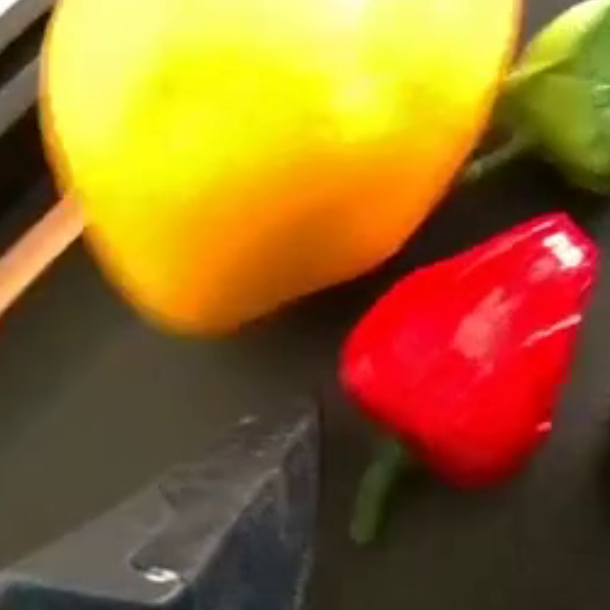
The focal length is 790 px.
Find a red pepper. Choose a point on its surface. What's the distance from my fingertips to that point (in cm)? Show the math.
Where the fingertips would meet: at (476, 421), depth ≈ 11.0 cm
Red pepper: at (457, 350), depth ≈ 9.7 cm
Ahead = object depth − fingertip depth = 9.7 − 11.0 = -1.3 cm
Right of the fingertips ≈ -0.3 cm
Down from the fingertips ≈ -1.1 cm
Straight-line distance = √(ahead² + right² + down²) = √((-1.3)² + (-0.3)² + (-1.1)²) = 1.7 cm
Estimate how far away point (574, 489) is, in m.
0.11
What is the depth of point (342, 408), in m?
0.12
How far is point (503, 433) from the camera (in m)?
0.10
